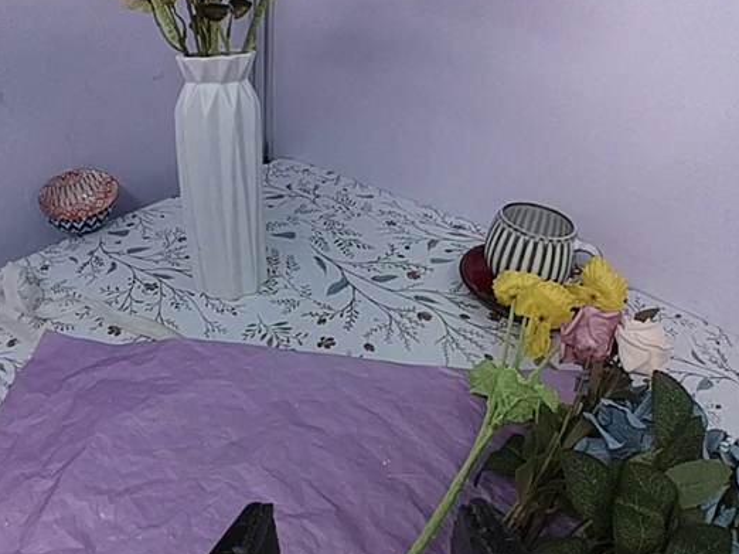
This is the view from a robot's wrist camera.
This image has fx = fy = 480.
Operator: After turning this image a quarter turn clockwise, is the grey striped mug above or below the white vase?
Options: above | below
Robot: below
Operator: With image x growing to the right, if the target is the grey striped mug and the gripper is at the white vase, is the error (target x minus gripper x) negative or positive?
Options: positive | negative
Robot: positive
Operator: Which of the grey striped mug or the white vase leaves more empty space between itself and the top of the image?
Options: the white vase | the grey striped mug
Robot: the grey striped mug
